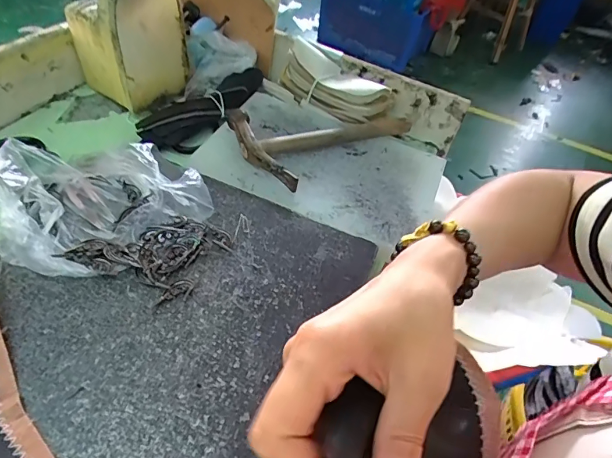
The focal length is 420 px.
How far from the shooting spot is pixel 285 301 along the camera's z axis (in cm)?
40.3

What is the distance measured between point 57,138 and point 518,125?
2503 millimetres

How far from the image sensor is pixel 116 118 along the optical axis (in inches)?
23.14

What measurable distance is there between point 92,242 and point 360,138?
369 mm

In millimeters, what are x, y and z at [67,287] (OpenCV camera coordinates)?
(-215, 53, 381)

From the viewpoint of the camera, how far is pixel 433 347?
179mm

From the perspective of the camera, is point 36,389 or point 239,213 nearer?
point 36,389

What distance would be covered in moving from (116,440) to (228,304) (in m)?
0.137

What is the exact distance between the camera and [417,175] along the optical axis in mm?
560

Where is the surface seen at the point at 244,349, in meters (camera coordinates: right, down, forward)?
(-0.054, 0.104, 0.366)

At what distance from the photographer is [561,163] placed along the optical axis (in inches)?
93.94

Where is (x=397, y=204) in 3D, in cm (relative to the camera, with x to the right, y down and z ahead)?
(11.2, -3.0, 51.7)

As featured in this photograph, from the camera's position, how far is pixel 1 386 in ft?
1.032

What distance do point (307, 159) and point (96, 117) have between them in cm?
29.8

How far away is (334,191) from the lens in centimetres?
51.5

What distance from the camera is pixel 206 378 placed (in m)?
0.346

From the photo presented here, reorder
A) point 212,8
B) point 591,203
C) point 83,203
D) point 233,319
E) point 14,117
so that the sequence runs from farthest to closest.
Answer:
point 212,8, point 14,117, point 83,203, point 233,319, point 591,203

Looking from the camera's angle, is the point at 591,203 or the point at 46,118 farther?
the point at 46,118

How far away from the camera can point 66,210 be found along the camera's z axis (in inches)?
16.96

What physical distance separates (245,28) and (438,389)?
619 mm

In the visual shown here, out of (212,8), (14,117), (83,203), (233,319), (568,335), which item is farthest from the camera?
(568,335)

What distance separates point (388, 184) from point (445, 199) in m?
0.400
